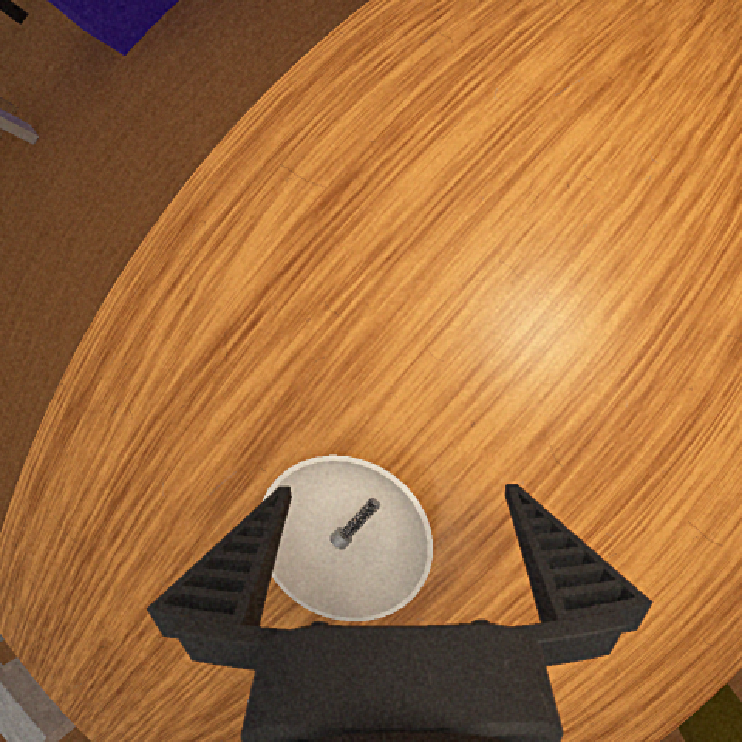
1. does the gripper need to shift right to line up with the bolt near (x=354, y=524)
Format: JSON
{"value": false}
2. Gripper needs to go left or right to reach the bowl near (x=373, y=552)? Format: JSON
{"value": "left"}
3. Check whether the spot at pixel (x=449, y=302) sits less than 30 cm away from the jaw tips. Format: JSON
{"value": true}
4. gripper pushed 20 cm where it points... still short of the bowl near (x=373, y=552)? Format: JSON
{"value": false}
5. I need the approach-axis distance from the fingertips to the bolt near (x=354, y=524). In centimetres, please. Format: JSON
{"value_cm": 7.2}
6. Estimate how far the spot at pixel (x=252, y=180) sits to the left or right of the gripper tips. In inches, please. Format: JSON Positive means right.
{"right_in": -3.9}
